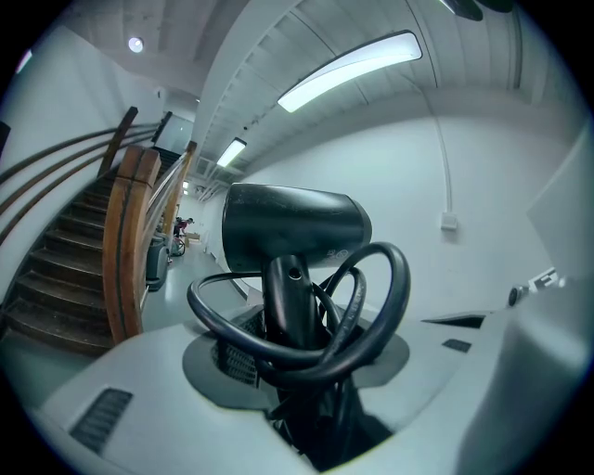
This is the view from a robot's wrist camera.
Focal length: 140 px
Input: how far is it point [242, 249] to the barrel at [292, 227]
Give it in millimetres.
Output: 40 millimetres
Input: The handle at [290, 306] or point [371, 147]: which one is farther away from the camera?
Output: point [371, 147]
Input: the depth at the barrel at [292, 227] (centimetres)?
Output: 10.2 centimetres
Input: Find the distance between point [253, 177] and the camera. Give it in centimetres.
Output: 282.2 centimetres
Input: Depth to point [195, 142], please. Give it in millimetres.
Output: 2040 millimetres
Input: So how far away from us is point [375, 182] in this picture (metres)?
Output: 0.994 metres
